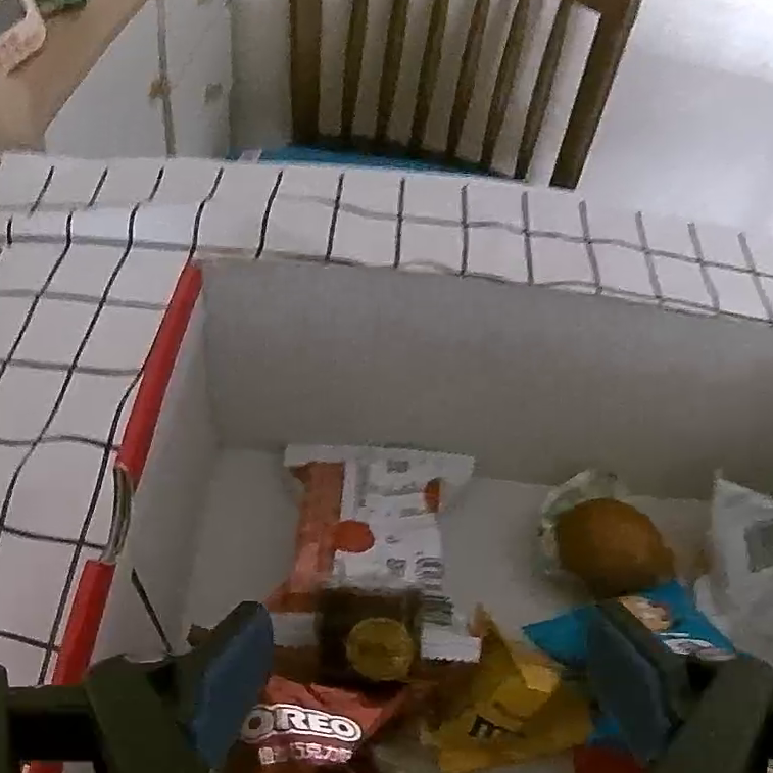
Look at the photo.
To get the yellow pack at (x=506, y=697) sliding toward the brown Oreo pack at (x=308, y=740), which side of it do I hit, right or left, camera view?
Answer:
right
In a left-right flipped copy of this picture, which side would the brown Oreo pack at (x=308, y=740) be on relative to the yellow pack at (x=506, y=697), right or left?
Answer:
right
